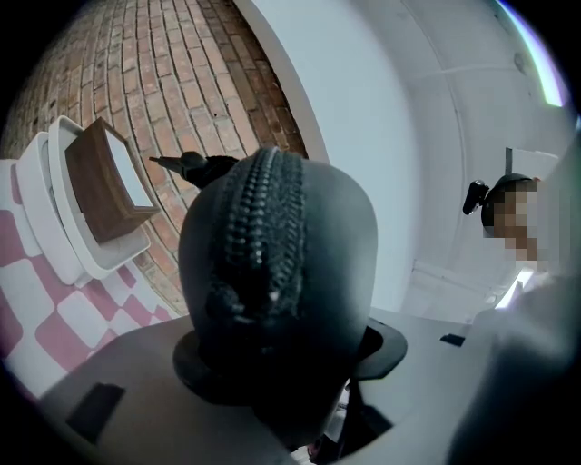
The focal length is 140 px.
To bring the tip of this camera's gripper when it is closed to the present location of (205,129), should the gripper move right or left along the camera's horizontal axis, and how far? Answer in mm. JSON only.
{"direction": "left", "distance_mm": 258}

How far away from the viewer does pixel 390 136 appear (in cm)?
55.4

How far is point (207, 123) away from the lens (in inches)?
12.17

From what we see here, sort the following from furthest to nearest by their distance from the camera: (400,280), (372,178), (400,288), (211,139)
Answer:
1. (400,288)
2. (400,280)
3. (372,178)
4. (211,139)

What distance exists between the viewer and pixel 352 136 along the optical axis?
1.370 feet

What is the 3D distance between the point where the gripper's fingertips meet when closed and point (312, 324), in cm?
4.6

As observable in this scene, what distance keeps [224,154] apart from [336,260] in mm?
451

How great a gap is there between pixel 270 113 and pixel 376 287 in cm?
116.5

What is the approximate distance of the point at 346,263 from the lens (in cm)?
6.7

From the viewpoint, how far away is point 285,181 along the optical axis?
7.3 cm

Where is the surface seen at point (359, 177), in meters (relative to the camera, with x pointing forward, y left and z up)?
(0.481, -0.276, 0.228)

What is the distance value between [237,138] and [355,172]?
0.429 m

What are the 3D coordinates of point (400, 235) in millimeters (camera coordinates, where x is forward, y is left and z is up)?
(905, -872, 0)

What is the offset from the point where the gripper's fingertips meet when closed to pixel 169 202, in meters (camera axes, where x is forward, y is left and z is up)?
(0.202, 0.349, 0.149)

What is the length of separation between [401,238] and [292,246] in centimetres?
125.7

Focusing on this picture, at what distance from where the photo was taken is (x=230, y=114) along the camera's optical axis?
13.11 inches

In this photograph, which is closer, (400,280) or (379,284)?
(379,284)

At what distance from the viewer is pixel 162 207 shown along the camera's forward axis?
30.5 centimetres

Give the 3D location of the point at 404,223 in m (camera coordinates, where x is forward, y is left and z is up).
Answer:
(0.899, -0.909, 0.093)

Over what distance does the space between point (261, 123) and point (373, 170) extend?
0.496 metres

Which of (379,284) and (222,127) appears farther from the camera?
(379,284)

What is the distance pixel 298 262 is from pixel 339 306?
0.033 metres

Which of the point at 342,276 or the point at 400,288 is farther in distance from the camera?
the point at 400,288

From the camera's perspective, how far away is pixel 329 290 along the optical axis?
0.066m

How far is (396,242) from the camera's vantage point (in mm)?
867

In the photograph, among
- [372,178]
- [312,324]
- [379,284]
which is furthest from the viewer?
[379,284]

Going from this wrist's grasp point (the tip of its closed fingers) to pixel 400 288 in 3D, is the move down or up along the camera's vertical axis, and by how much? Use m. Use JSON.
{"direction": "down", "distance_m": 0.628}
